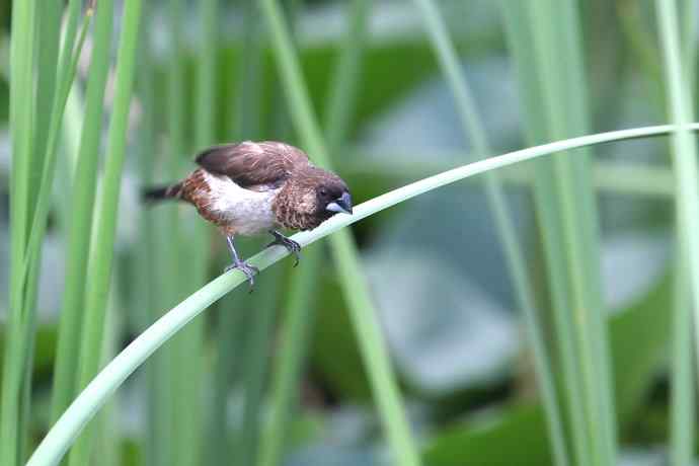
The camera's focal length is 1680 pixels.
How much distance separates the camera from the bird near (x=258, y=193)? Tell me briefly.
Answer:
Approximately 84.7 cm.
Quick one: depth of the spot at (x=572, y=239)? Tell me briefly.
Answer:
Estimated at 78.8 cm.
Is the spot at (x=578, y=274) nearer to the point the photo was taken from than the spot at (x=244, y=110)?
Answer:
yes
